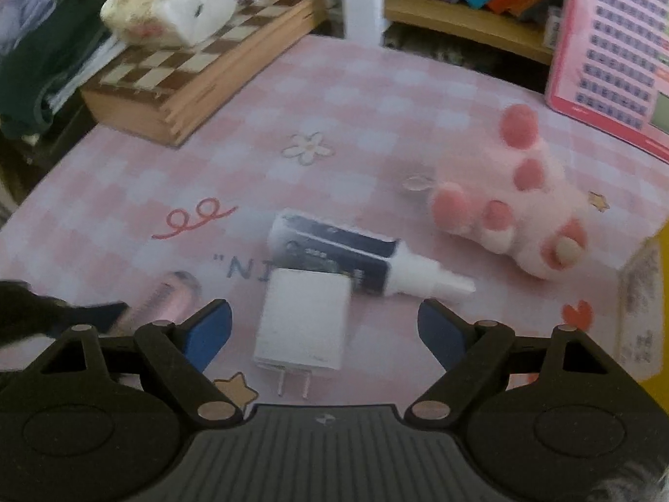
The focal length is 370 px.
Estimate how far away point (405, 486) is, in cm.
3.9
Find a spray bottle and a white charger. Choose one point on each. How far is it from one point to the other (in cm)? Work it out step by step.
Spray bottle: pixel (335, 255), depth ≈ 19.0 cm
White charger: pixel (303, 322), depth ≈ 17.4 cm
Difference across the image ≈ 3.6 cm
Depth difference = 19.0 - 17.4 = 1.6 cm
Straight-line distance = sqrt(difference across the image^2 + depth difference^2) = sqrt(3.6^2 + 1.6^2) = 3.9 cm
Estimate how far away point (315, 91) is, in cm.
33.1
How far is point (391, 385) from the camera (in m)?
0.17
